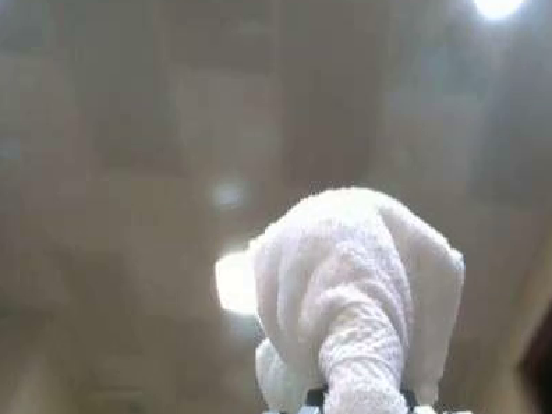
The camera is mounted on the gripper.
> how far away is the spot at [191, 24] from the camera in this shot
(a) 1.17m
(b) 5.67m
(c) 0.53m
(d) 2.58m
a
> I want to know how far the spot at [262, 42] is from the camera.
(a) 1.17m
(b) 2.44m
a
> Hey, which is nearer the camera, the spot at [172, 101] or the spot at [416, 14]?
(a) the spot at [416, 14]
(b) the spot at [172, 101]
a
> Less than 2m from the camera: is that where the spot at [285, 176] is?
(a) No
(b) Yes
b
